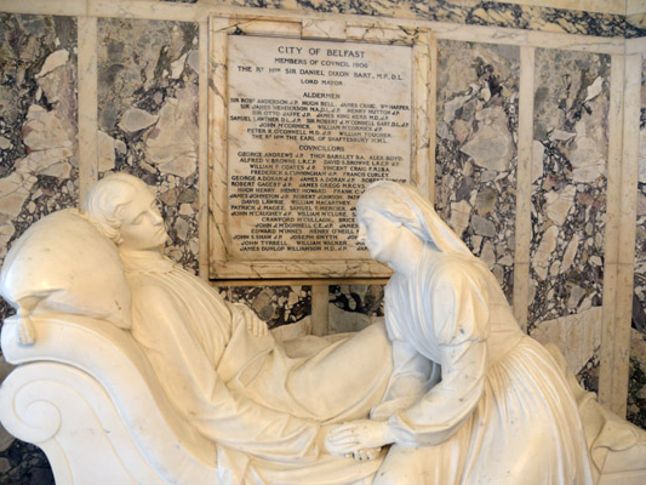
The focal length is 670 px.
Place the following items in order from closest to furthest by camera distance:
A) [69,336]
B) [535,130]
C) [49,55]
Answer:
[69,336] < [49,55] < [535,130]

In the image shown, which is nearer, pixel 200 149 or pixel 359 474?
pixel 359 474

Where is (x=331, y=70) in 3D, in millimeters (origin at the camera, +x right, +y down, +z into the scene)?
(50, -1014, 3979)

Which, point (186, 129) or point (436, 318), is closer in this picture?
point (436, 318)

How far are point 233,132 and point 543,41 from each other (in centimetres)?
206

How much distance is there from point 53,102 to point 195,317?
1.70m

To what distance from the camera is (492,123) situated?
166 inches

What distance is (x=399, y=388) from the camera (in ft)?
8.81

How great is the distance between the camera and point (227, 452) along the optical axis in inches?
96.1

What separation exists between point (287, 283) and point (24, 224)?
1487 mm

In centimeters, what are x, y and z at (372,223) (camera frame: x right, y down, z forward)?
(19, -7, 255)

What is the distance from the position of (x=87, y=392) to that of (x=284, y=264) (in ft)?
5.86

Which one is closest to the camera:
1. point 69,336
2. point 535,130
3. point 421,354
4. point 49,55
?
point 69,336

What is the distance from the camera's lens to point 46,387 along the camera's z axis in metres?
2.25

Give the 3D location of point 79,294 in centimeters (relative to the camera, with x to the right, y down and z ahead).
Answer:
(-83, 18, 228)

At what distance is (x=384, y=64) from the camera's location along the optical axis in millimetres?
4052

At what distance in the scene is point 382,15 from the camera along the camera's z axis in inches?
160

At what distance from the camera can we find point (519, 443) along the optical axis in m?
2.44

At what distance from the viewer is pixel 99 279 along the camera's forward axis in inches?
92.0

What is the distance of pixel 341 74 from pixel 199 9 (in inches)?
35.0

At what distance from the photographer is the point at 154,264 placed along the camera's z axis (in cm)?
280

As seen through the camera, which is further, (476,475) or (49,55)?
(49,55)

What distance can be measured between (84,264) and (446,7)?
9.35 feet
